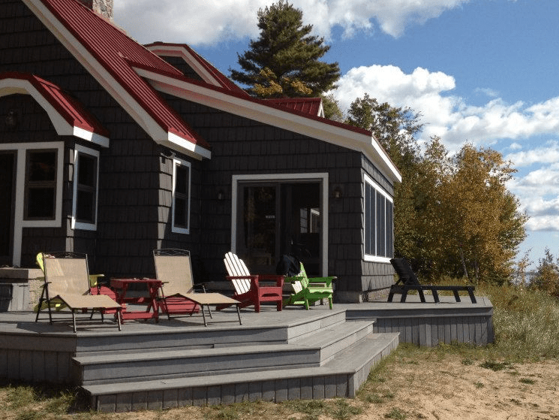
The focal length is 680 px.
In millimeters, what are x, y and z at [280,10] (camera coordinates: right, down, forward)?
(45, -10811, 36938)

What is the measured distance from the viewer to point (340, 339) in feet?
25.9

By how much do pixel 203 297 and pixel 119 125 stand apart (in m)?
4.52

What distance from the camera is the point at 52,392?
244 inches

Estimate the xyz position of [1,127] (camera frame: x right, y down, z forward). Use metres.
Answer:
(-4.23, -1.26, 10.55)

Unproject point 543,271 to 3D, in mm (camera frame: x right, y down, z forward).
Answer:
(8007, 1866, 20358)

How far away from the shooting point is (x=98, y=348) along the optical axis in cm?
642

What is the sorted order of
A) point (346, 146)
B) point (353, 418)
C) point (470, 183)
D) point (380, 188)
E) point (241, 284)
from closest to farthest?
point (353, 418), point (241, 284), point (346, 146), point (380, 188), point (470, 183)

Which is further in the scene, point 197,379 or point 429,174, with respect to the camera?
point 429,174

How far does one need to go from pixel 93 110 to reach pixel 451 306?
6.54 m

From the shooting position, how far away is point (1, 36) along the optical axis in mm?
11701

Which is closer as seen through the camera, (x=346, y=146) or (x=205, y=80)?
(x=346, y=146)

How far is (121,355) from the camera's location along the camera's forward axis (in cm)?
626

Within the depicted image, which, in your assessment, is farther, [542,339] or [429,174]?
[429,174]

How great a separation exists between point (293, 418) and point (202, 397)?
2.88 feet

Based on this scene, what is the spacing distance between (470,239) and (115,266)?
18.9 m

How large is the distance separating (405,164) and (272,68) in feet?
29.3

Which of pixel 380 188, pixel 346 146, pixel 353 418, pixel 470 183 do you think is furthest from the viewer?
pixel 470 183

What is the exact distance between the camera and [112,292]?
8.02m

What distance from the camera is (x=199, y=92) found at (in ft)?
39.5

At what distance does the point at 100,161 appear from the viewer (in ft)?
35.9

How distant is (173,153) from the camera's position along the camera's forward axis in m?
11.2

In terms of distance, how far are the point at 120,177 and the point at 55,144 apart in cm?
114
